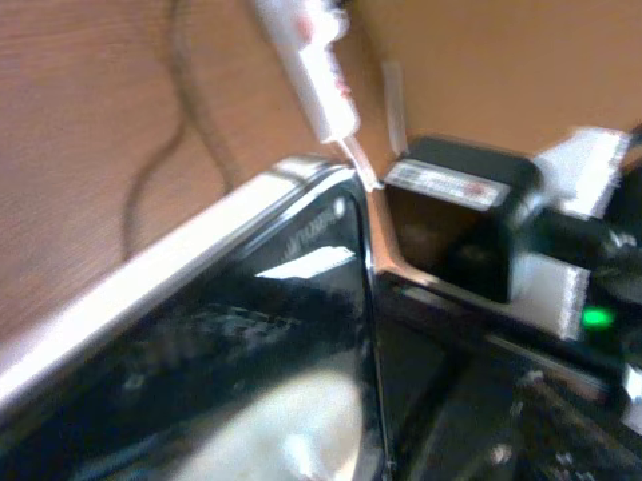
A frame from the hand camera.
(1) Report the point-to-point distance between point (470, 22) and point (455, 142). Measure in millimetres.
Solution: That's roughly 719 millimeters.
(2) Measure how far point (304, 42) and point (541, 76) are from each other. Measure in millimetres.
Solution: It comes to 470 millimeters.
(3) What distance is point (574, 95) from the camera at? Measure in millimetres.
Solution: It's 712 millimeters away.
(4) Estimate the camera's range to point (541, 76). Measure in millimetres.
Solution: Around 718 millimeters.
